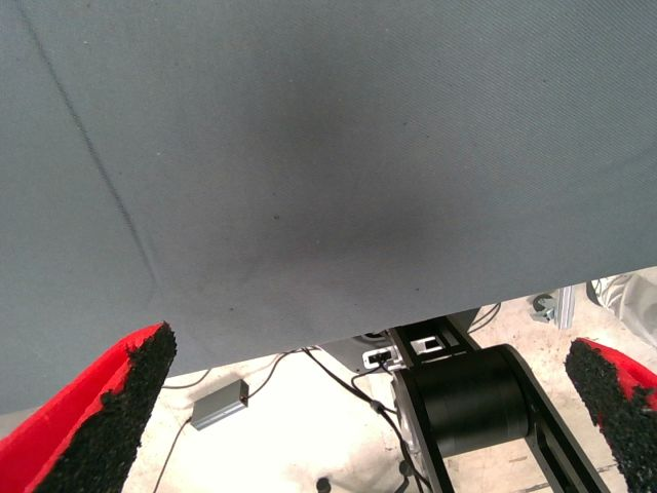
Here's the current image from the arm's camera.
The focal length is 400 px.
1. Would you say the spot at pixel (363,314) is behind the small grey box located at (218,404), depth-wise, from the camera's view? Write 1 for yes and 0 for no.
0
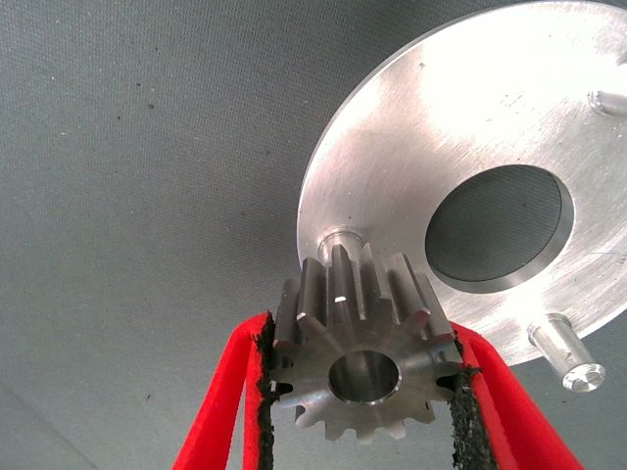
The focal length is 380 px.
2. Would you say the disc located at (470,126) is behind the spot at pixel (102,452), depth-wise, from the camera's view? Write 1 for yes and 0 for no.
0
